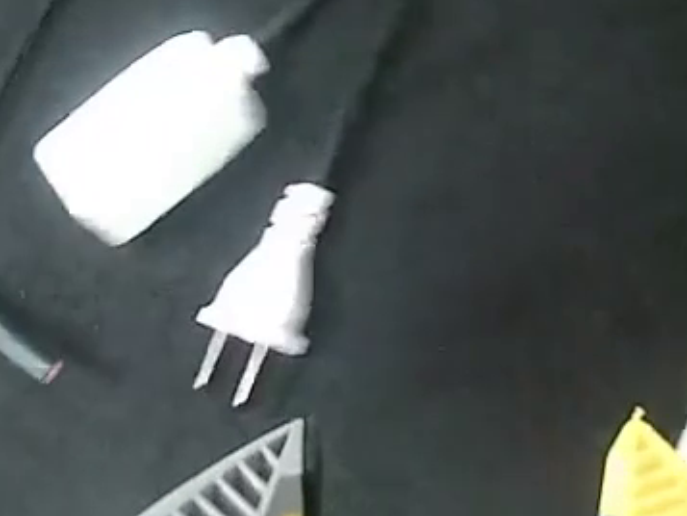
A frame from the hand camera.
How far does the camera sit from the loose white plug at (266, 283), in inches? Format: JSON
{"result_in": 8.0}
what is distance of the point at (416, 476) to the camera
(in inches) Format: JSON
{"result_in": 7.2}
Distance of the point at (256, 56) from the lens, in inches? Format: JSON
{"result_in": 8.7}
What's the distance to the point at (676, 216) from the camera position, in inches? Format: JSON
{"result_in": 7.0}
For this image, is the point at (483, 178) less than 4 inches away from the camera? Format: JSON
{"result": false}
camera to the point at (559, 162) distance pls
(in inches) Format: JSON
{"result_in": 7.5}
Estimate the camera's range to the point at (485, 245). (in inches) Format: JSON
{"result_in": 7.5}
Guess how far the point at (570, 382) is from the lens. (in inches) Format: JSON
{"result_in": 6.9}
